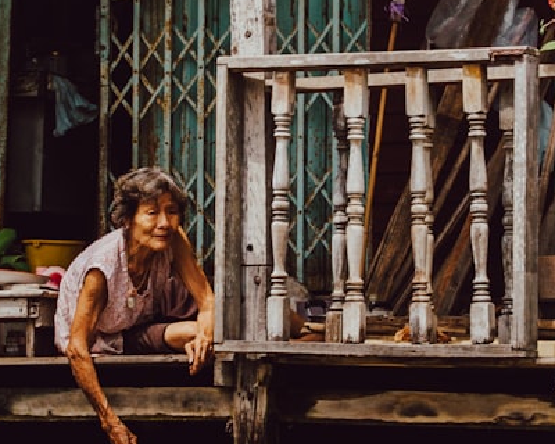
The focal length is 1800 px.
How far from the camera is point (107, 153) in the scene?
9.62 metres

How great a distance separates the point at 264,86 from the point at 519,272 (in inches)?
50.0

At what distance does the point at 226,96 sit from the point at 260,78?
178 millimetres

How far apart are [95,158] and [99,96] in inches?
25.2

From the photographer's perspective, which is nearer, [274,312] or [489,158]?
[274,312]

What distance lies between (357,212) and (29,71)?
12.8 ft

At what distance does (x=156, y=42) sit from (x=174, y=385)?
2.58 meters

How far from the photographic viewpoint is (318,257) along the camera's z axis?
9.27 m

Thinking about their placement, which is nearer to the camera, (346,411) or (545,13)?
(346,411)

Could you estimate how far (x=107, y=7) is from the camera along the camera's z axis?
965 cm

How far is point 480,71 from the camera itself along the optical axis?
6571 mm

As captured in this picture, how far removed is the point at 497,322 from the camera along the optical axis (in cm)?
770

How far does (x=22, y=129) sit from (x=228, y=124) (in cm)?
346

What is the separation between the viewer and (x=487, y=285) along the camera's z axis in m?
6.36

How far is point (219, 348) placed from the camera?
6.82 metres

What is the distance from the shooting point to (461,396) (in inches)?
275

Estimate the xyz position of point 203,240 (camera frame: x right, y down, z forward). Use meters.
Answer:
(-0.38, 0.10, 9.37)

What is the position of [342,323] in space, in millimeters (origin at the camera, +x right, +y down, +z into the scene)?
(239, 378, 6671)

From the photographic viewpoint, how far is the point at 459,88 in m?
8.70

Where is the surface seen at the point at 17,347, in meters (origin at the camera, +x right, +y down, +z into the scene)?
(-1.17, 0.56, 8.14)

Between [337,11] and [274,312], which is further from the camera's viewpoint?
[337,11]
